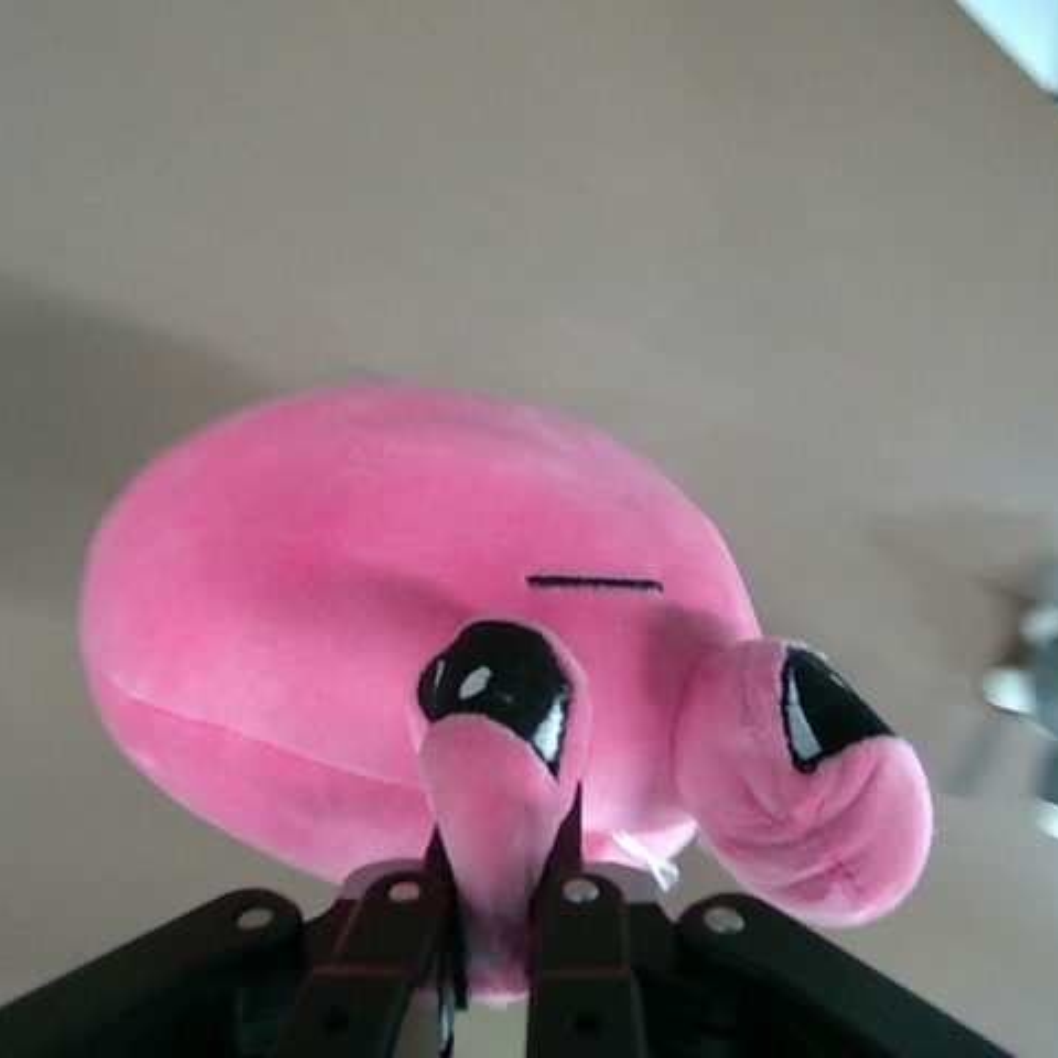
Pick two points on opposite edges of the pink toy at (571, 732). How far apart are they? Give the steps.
True size ≈ 19.0 cm
Endpoints: (152, 466), (864, 919)
Size in the image = √((864 - 152)² + (919 - 466)²) = 844 px
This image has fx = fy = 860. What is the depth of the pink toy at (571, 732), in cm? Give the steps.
Depth = focal length × true size / size in the image = 860 × 19.0 / 844 = 19.4 cm
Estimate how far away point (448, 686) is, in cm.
14.8
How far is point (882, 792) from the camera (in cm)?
16.6
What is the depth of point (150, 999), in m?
0.10
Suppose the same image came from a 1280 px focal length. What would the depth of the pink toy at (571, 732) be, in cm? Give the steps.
Depth = focal length × true size / size in the image = 1280 × 19.0 / 844 = 28.8 cm
